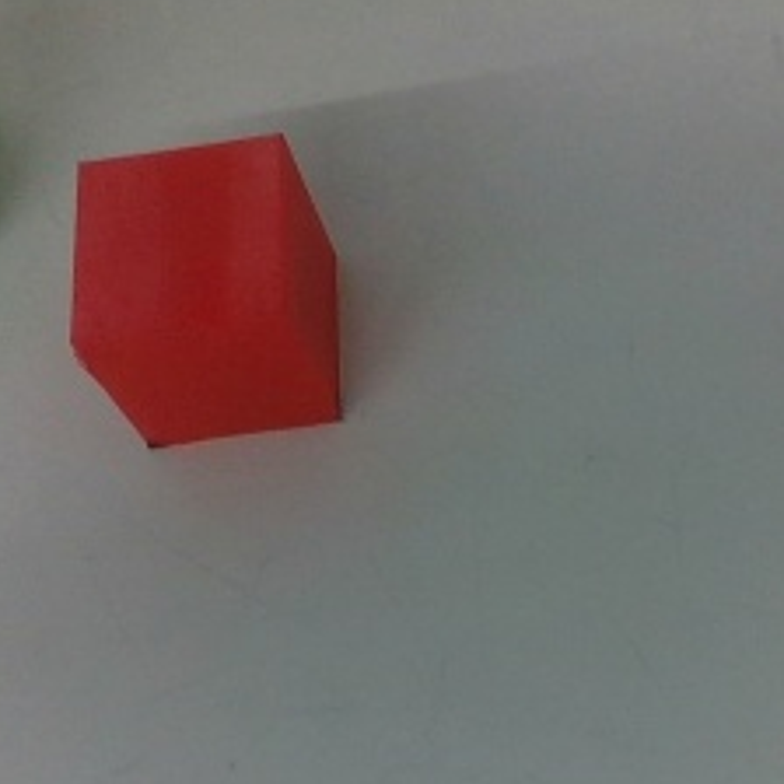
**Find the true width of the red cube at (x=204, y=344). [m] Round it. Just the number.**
0.06

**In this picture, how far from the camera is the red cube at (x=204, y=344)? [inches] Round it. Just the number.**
14

